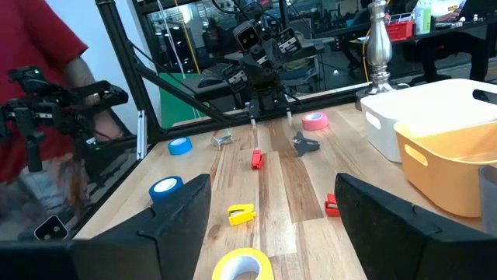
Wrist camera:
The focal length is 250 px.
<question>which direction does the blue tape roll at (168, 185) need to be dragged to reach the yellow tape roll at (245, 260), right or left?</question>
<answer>Right</answer>
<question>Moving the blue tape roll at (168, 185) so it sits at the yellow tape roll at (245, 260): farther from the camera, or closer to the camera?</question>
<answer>Closer</answer>
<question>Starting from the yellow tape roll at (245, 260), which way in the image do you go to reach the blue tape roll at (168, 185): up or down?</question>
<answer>Up</answer>
